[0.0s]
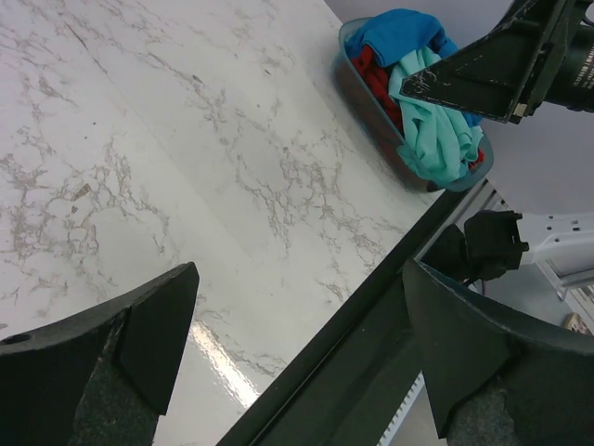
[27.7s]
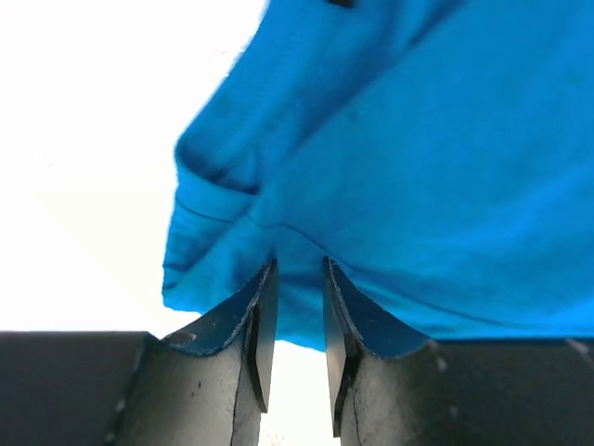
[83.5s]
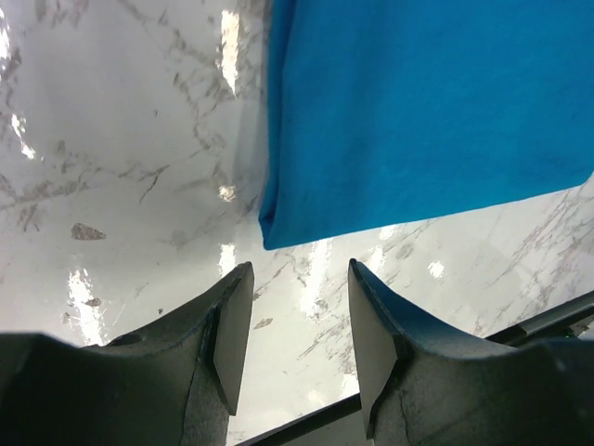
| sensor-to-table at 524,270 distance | 0.33 metres. |
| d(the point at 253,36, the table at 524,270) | 0.32 metres. |
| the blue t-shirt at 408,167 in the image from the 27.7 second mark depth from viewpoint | 0.14 metres. |
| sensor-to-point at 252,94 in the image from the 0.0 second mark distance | 0.57 metres. |
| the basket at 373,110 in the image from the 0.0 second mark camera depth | 0.61 metres. |
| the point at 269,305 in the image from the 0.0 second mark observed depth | 0.45 metres. |
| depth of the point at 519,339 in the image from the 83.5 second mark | 0.45 metres. |
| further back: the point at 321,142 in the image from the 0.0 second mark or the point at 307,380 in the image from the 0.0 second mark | The point at 321,142 in the image from the 0.0 second mark. |
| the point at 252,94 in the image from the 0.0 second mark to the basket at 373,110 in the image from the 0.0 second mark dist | 0.20 metres. |
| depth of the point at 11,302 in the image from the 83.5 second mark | 0.13 metres. |
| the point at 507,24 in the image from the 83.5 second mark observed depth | 0.14 metres. |
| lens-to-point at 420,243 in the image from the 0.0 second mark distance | 0.63 metres. |
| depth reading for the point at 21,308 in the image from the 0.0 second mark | 0.33 metres. |
